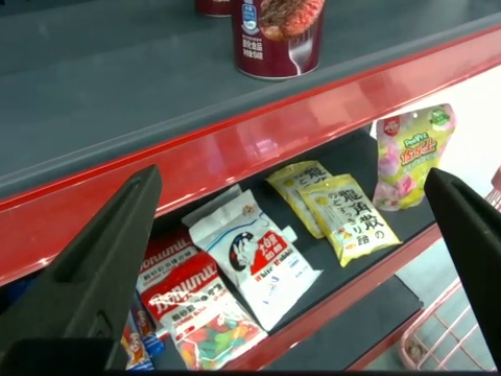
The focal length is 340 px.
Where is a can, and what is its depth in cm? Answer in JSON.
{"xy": [276, 24], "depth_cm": 22.1}
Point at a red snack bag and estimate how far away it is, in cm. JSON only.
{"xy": [190, 302], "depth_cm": 53.3}
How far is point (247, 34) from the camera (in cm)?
23.4
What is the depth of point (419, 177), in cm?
68.7
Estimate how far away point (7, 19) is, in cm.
35.1
